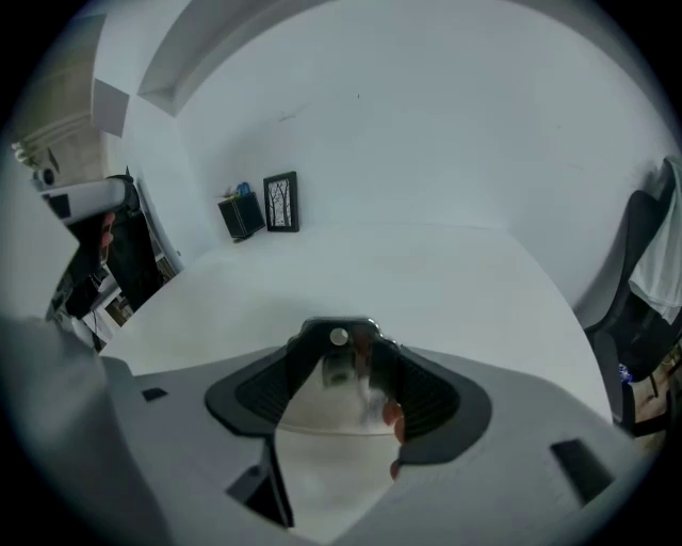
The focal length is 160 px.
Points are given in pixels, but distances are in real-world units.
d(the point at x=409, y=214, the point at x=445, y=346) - 29.5 centimeters
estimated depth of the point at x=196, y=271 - 33.3 centimeters
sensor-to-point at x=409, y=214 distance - 34.3 centimeters
